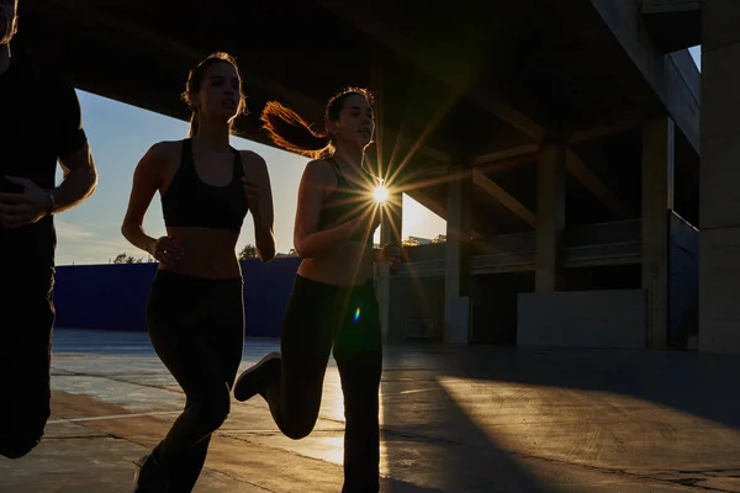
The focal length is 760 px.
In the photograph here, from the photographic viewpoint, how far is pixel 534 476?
434 cm

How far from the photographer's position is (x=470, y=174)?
33.8m

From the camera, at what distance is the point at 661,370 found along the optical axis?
44.5ft

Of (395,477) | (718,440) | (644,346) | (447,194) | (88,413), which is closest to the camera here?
(395,477)

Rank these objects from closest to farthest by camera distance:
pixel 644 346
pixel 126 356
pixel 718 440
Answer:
1. pixel 718 440
2. pixel 126 356
3. pixel 644 346

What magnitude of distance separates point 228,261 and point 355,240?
637mm

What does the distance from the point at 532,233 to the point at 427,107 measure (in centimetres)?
742

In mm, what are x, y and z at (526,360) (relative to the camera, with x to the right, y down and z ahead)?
(3533, 2584, 17125)

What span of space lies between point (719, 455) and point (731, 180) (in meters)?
18.0

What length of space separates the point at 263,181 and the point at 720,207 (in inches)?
808

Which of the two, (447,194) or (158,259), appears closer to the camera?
(158,259)

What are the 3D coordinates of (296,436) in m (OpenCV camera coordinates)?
(-0.35, 0.90, 3.56)

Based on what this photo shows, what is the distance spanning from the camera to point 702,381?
36.1ft

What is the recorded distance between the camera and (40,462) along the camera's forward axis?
15.1 ft

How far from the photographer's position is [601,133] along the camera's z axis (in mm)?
28953

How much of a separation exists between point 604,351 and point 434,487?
2032cm

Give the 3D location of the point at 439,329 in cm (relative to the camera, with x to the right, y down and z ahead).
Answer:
(326, 389, 3534)

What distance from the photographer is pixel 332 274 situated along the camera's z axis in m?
3.45

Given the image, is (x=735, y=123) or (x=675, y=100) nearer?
(x=735, y=123)

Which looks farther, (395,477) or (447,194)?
(447,194)

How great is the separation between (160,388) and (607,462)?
622 centimetres

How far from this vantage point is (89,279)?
51.3 m

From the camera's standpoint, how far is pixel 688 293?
28.3 metres
